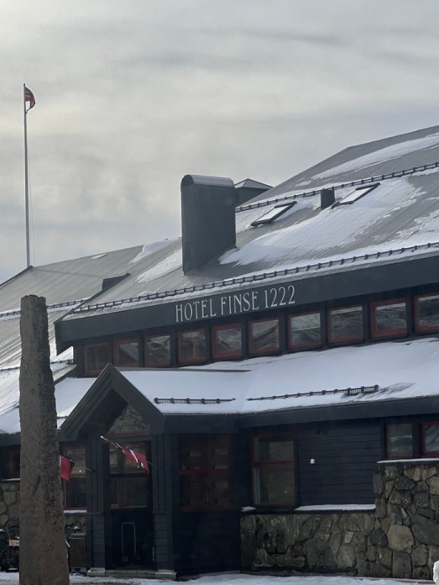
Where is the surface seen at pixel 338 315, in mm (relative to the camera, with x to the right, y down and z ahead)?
(2751, 532, 28711)

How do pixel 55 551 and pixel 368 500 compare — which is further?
pixel 368 500

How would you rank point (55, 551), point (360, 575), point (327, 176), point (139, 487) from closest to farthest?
point (55, 551), point (360, 575), point (139, 487), point (327, 176)

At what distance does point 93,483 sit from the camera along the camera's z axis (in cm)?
2842

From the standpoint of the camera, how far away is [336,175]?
3899cm

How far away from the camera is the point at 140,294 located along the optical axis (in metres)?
33.9

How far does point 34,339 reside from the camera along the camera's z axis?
1792 centimetres

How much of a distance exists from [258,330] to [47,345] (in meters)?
12.8

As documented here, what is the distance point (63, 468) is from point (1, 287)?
70.3 feet

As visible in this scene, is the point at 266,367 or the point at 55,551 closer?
the point at 55,551

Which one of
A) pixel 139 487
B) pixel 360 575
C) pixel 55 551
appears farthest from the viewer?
pixel 139 487

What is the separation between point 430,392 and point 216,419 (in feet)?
17.1

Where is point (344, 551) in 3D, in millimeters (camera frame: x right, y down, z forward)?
(2515, 5211, 24941)

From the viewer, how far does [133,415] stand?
2792 cm

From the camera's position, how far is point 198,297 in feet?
102

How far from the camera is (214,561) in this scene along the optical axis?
27004mm

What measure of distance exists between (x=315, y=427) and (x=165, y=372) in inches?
158

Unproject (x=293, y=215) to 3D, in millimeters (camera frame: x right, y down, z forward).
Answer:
(2131, -2216, 35970)

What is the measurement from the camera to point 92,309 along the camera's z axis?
3448cm

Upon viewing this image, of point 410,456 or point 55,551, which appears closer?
point 55,551

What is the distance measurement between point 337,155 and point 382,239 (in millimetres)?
13994

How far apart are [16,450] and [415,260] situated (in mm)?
12920

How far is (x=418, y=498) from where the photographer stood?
23337 mm
